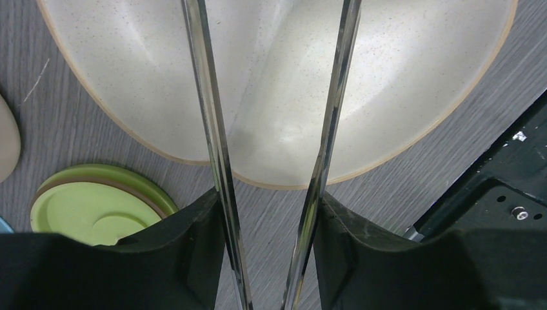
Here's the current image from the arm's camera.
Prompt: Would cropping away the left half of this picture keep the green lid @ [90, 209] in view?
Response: no

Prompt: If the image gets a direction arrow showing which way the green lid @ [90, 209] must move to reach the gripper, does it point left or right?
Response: right

